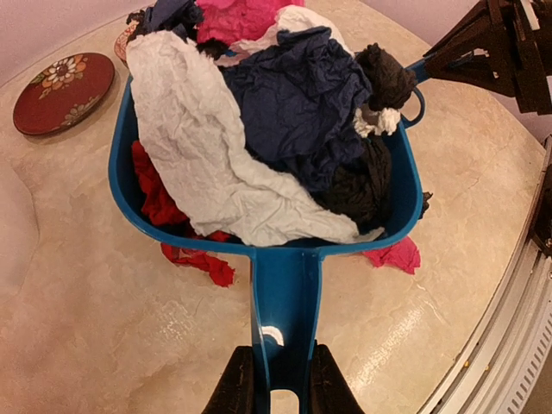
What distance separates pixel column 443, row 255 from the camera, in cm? I'd estimate 29.1cm.
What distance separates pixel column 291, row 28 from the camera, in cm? I'd estimate 9.2cm.
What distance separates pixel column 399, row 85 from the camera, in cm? I'd estimate 9.8cm.
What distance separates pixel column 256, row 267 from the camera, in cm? I'd estimate 8.7cm.
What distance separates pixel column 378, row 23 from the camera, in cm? I'd estimate 50.1cm.
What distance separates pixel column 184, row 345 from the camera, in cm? I'd estimate 22.7cm.
